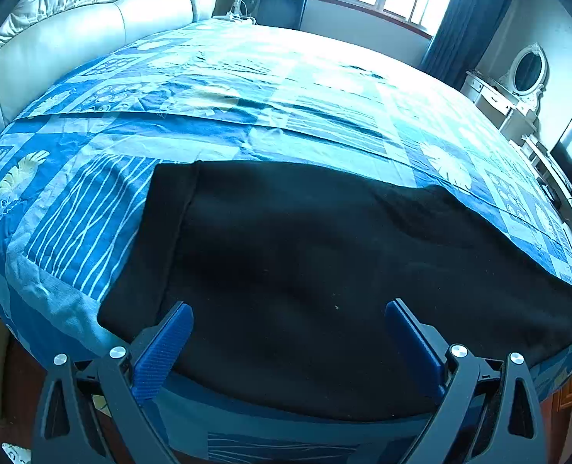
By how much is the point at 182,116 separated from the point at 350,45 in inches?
49.82

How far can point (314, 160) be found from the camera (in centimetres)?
25.6

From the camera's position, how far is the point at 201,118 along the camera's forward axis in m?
0.280

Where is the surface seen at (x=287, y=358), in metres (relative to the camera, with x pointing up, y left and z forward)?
(-0.069, -0.001, 0.117)

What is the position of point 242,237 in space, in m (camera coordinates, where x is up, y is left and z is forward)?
(-0.004, 0.028, 0.155)

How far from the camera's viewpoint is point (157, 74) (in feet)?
1.237

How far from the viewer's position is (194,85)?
345 mm

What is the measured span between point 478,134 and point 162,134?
2.940ft

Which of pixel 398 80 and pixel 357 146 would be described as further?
pixel 398 80

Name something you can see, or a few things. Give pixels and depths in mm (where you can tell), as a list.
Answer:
- window (370, 1)
- padded white headboard (77, 32)
- oval mirror (521, 78)
- blue patterned cover (250, 101): 325 mm

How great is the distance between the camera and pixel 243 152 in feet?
0.803

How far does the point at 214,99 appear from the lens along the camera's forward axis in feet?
1.039

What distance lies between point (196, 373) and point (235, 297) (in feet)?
0.168

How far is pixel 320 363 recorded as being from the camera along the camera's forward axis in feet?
0.384

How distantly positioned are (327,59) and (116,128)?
0.651 m

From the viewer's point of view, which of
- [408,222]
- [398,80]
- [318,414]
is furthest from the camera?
[398,80]

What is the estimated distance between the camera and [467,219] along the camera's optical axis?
231 millimetres

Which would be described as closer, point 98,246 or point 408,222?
point 98,246
